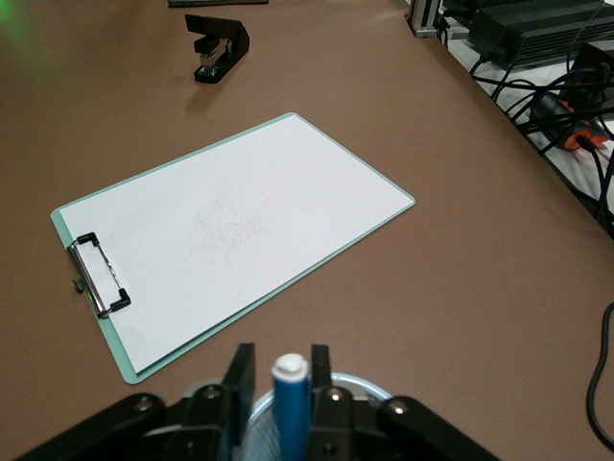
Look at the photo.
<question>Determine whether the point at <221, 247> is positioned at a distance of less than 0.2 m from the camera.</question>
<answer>No</answer>
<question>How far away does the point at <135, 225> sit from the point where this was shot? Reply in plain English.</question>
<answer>0.363 m from the camera.</answer>
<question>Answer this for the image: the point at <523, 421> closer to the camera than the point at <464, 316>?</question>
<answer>Yes</answer>
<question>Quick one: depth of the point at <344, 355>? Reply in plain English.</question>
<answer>Close to 0.279 m.</answer>
